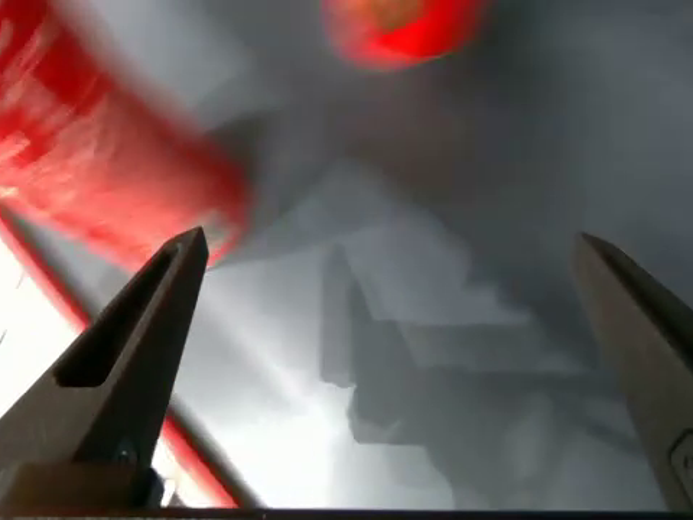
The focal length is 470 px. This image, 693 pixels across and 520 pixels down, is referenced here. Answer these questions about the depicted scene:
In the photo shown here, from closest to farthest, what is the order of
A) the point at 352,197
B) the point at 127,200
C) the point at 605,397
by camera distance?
1. the point at 127,200
2. the point at 605,397
3. the point at 352,197

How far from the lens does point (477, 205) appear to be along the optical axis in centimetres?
24.5

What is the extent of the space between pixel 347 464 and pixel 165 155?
15.3cm

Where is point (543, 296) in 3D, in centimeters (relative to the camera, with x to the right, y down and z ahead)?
(9.7, 1.8, 22.9)

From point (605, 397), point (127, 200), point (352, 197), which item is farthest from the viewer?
point (352, 197)

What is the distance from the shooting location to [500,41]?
0.894 feet

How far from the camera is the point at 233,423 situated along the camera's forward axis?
0.223 meters

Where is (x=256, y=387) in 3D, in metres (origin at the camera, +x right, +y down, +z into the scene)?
(-0.043, 0.061, 0.227)

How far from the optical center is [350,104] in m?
0.268

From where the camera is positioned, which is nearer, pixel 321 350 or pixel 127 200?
pixel 127 200

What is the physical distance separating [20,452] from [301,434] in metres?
0.166

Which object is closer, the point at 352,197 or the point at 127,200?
the point at 127,200

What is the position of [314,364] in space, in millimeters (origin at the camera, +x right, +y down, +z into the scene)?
(-16, 51, 228)

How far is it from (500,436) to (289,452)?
0.317 feet

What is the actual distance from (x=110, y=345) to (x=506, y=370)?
0.597 feet

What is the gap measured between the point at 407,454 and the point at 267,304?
0.321 feet

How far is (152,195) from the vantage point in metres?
0.169

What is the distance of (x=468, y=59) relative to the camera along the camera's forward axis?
0.888 feet

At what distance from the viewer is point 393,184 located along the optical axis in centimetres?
25.2

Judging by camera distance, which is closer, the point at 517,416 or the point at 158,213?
the point at 158,213

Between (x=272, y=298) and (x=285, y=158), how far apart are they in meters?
0.079

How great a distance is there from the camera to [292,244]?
24.6cm

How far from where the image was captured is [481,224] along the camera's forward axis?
24.2cm
